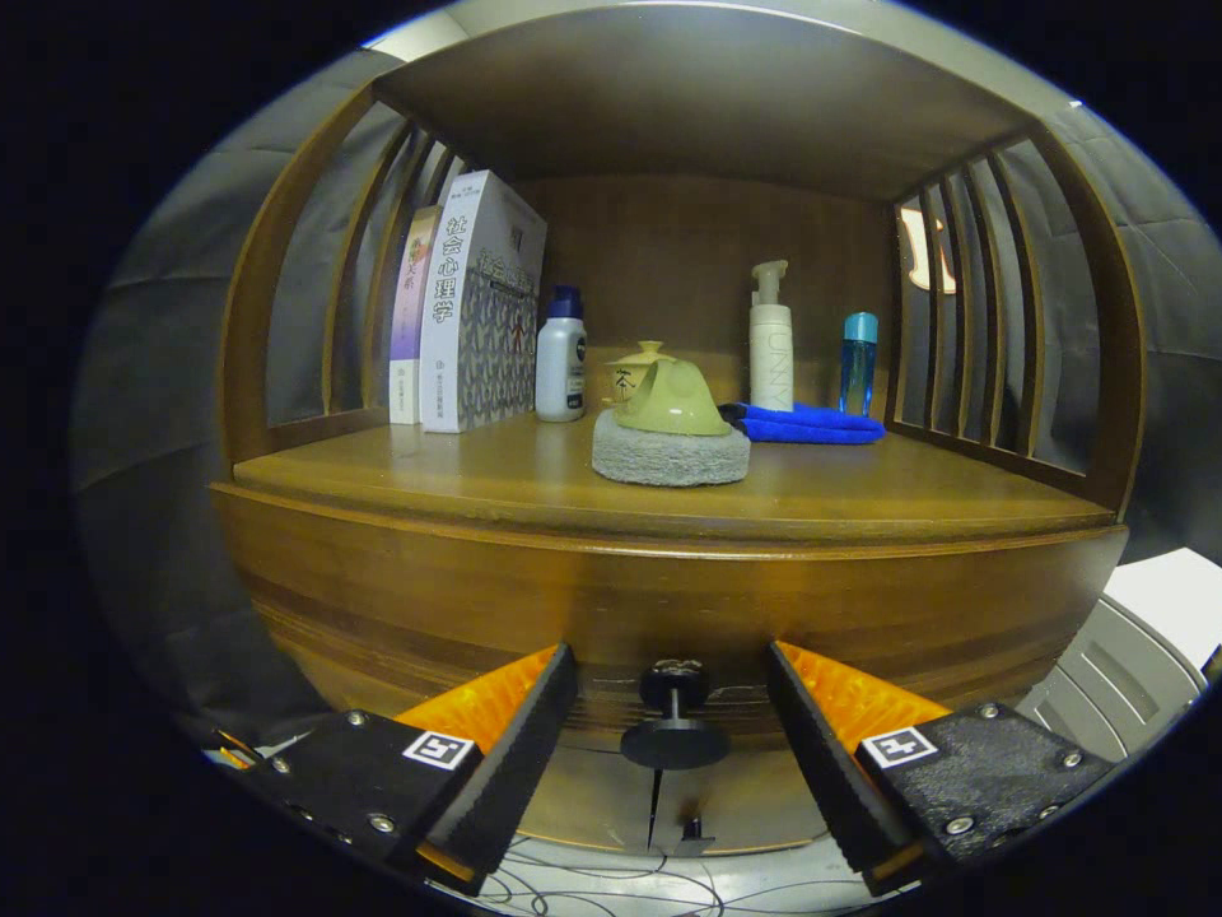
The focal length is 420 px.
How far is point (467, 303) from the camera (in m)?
0.256
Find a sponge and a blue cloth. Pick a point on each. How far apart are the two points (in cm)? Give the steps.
Sponge: pixel (638, 456), depth ≈ 16.8 cm
Blue cloth: pixel (807, 424), depth ≈ 31.6 cm
Gap across the image ≈ 12.9 cm
Depth gap = 31.6 - 16.8 = 14.8 cm
Straight-line distance = sqrt(gap across the image^2 + depth gap^2) = sqrt(12.9^2 + 14.8^2) = 19.6 cm
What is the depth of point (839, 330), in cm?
44.7
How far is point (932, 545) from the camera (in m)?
0.134
